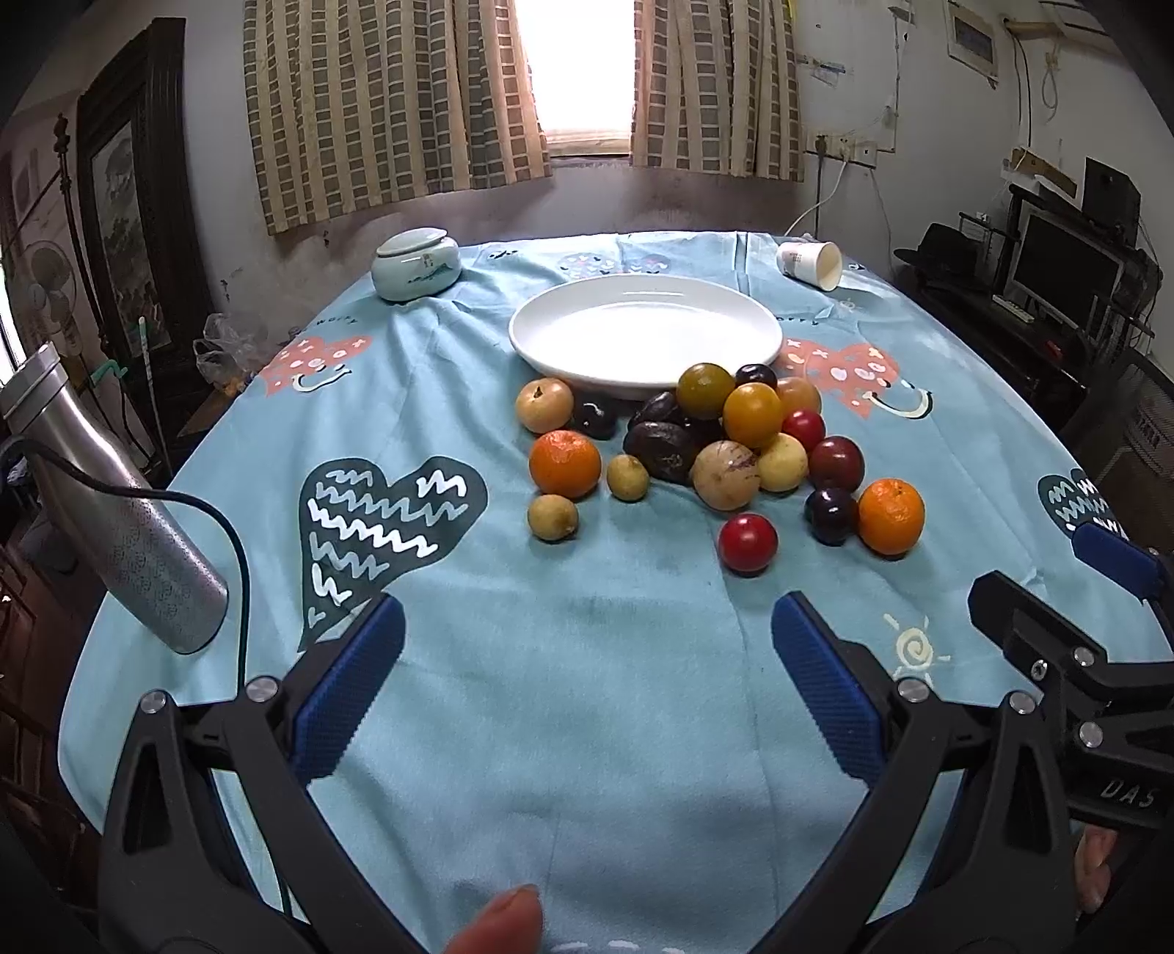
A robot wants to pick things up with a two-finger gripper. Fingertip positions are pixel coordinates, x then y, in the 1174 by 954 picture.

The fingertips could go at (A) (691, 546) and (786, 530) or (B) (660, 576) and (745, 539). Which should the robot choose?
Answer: A

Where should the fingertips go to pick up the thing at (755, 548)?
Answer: [[700, 535], [790, 565]]

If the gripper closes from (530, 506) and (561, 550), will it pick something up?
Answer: Yes

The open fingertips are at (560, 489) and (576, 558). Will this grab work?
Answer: No

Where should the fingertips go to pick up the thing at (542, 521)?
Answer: [[520, 536], [586, 508]]

